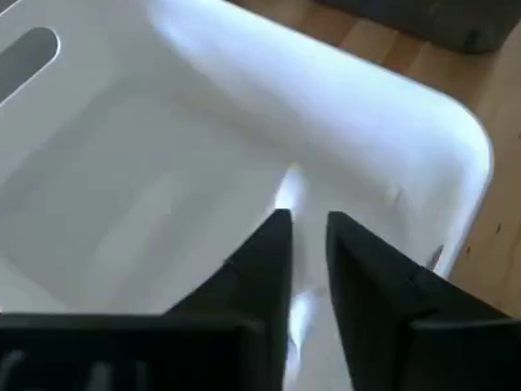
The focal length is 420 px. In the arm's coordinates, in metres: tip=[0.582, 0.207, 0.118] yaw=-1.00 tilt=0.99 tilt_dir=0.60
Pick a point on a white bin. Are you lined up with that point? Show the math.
White bin: pixel (119, 183)
Spot straight below the gripper: (311, 324)
Offset right in the image ≈ -0.095 m
Offset up in the image ≈ 0.069 m
Image right, in the arm's axes = (cos(yaw), sin(yaw)) = (cos(-1.00), sin(-1.00)) = (0.540, -0.841)
Image up, in the arm's axes = (-sin(yaw), cos(yaw)) = (0.841, 0.540)
Move = offset right × image right + offset up × image up = -0.095 × (0.540, -0.841) + 0.069 × (0.841, 0.540) = (0.007, 0.117) m
New position = tip + move = (0.582, 0.207) + (0.007, 0.117) = (0.589, 0.324) m
Length of the move = √(0.007² + 0.117²) = 0.117 m
Lined up (within 0.02 m)? 0.117 ≥ 0.02, so no
